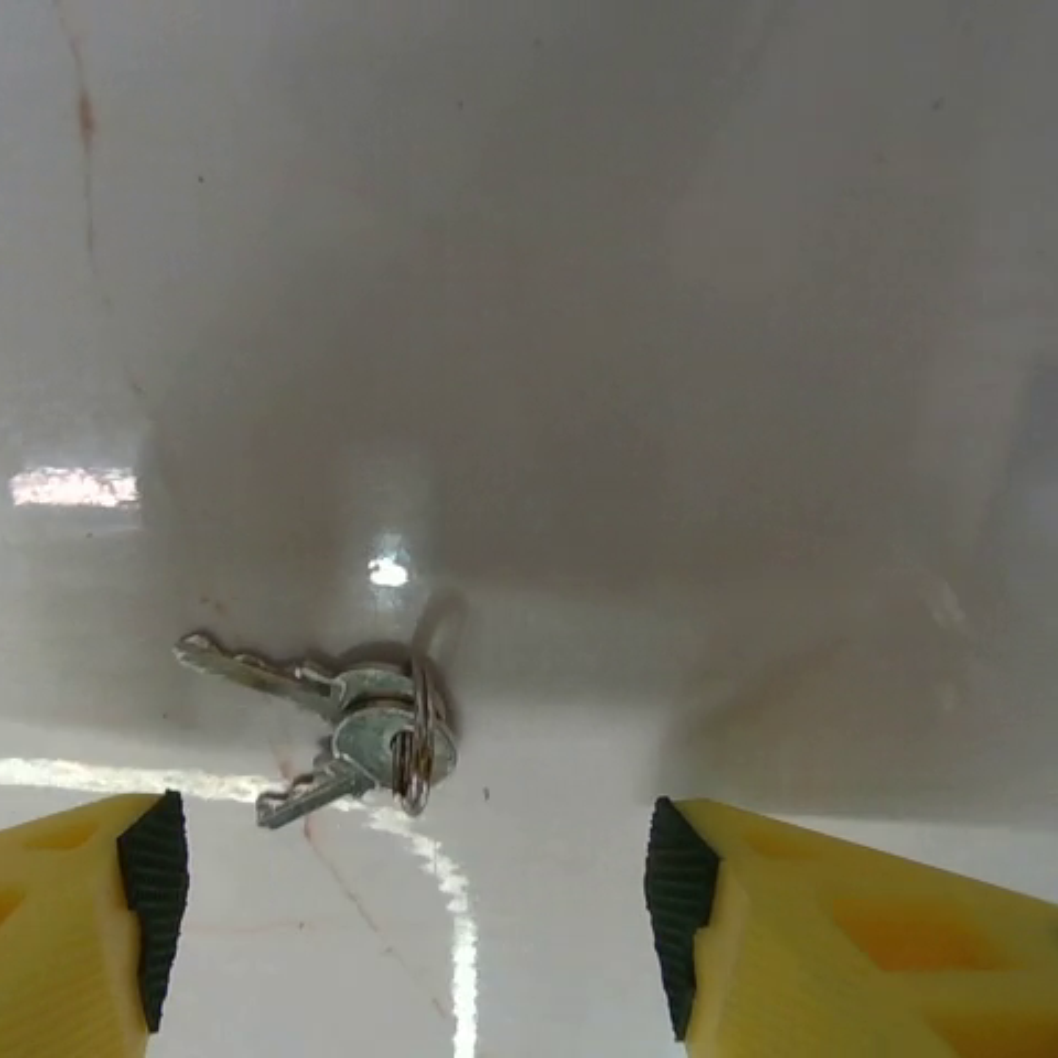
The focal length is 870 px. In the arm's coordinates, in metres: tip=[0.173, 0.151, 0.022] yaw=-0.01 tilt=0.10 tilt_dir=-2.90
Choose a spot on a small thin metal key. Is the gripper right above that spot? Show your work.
Small thin metal key: at (393, 739)
Where the gripper would land: (423, 794)
Error right in the picture ≈ -0.004 m
Error up in the picture ≈ 0.007 m
Picture right, in the arm's axes = (cos(yaw), sin(yaw)) = (cos(-0.01), sin(-0.01)) = (1.000, -0.010)
Picture up, in the arm's axes = (-sin(yaw), cos(yaw)) = (0.010, 1.000)
Move = error right × picture right + error up × picture up = -0.004 × (1.000, -0.010) + 0.007 × (0.010, 1.000) = (-0.004, 0.007) m
Goal = tip + move = (0.173, 0.151) + (-0.004, 0.007) = (0.169, 0.158) m
Length of the move = √((-0.004)² + 0.007²) = 0.008 m
Lined up (within 0.02 m)? 0.008 < 0.02, so yes
